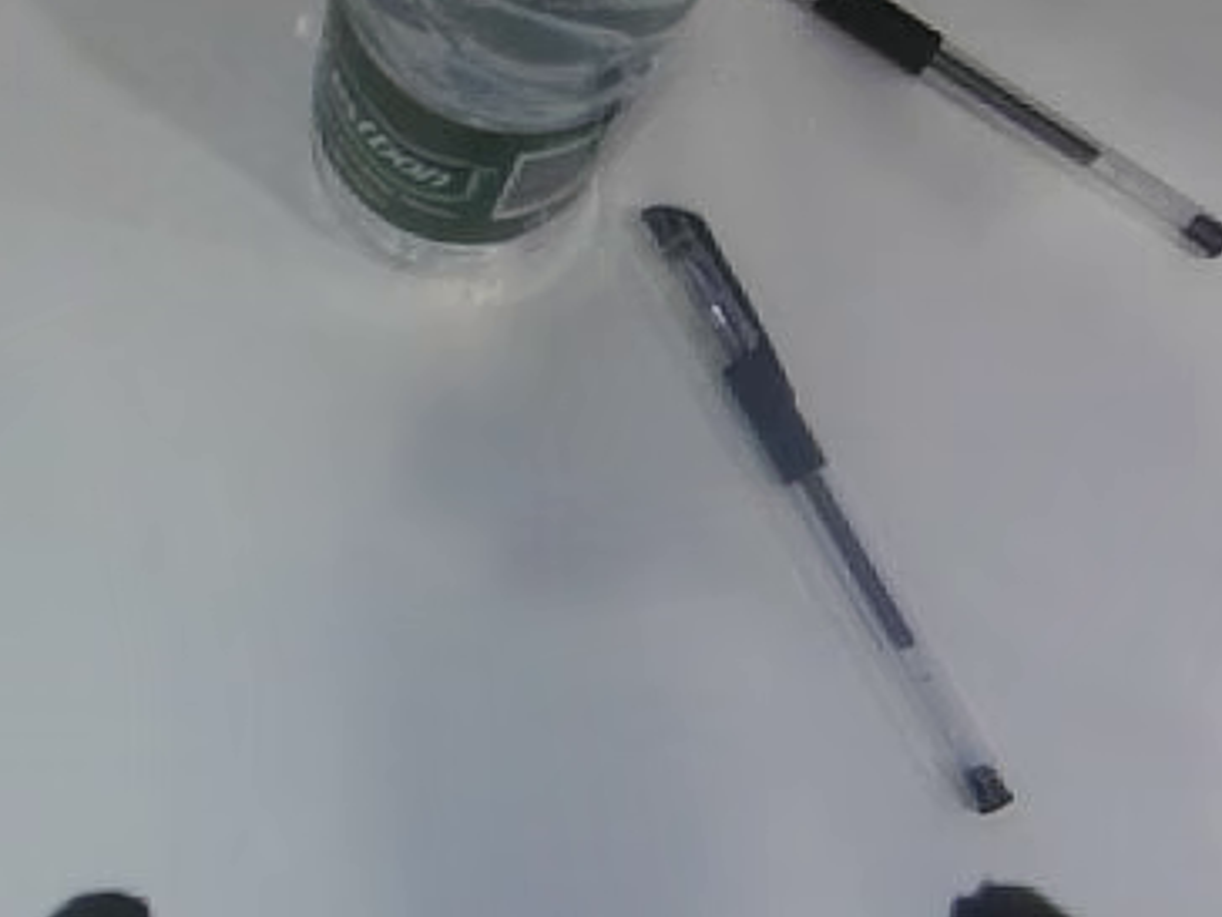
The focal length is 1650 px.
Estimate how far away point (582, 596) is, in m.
0.347
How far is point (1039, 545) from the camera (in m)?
0.370
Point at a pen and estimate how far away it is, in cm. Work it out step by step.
Position in the image: (760, 384)
Opposite edges: (662, 205), (987, 812)
Span in pixels = √((987 − 662)² + (812 − 205)²) = 689 px
Actual span ≈ 15.0 cm
Distance from the camera = focal length × actual span ÷ span in pixels = 1650 × 15.0 ÷ 689 = 35.9 cm
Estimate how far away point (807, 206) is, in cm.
37.4
